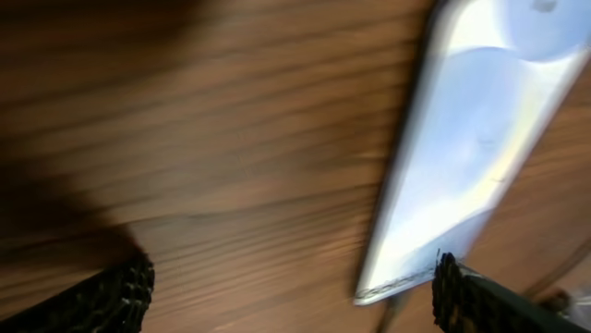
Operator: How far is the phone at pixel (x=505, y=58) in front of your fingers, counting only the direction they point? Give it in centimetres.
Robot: 3.5 centimetres
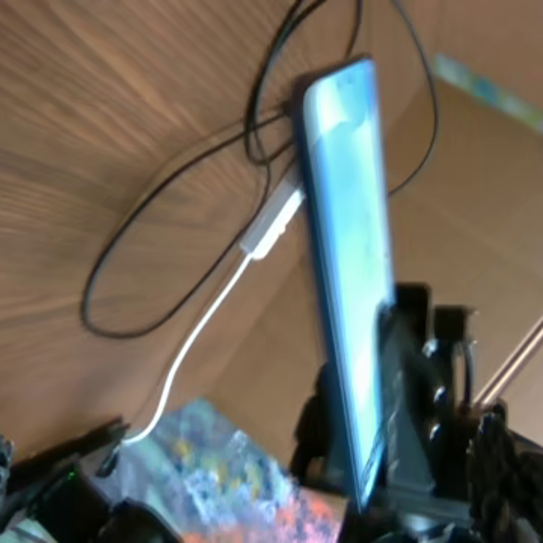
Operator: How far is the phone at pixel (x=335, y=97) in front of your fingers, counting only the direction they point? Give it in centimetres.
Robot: 7.1 centimetres
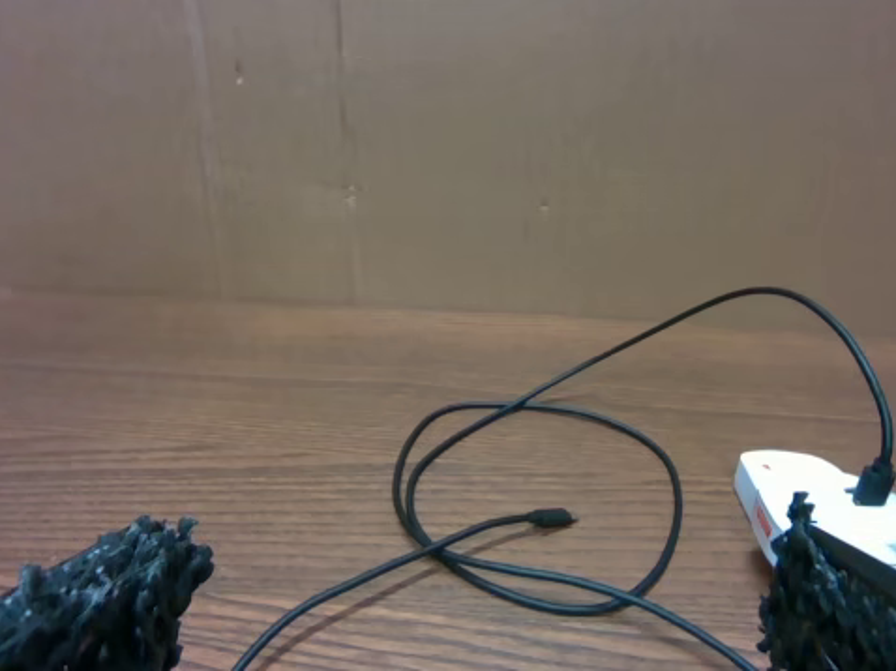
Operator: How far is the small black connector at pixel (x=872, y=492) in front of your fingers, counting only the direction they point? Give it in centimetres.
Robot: 16.2 centimetres
